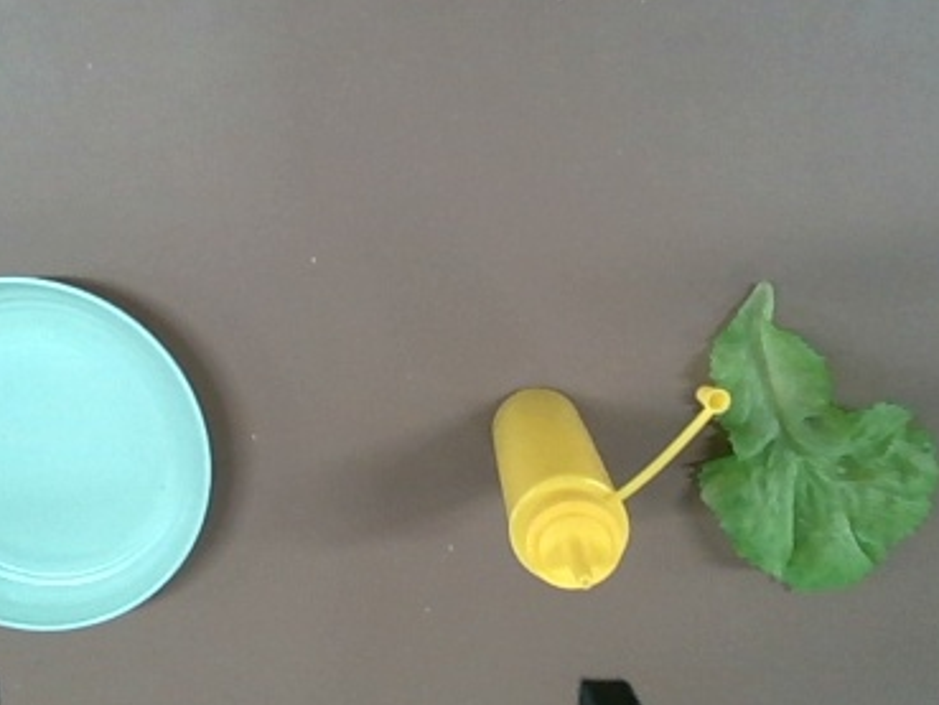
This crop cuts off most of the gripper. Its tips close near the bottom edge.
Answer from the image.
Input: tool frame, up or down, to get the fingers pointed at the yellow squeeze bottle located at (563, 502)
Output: Down.
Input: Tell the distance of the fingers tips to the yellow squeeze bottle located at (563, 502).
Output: Approx. 240 millimetres.
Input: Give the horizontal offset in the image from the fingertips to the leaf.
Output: Right by 257 millimetres.
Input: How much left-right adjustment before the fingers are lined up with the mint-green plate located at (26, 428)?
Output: Left by 169 millimetres.
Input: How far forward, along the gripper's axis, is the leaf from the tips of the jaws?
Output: Approx. 346 millimetres.
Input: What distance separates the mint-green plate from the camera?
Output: Approx. 538 millimetres.
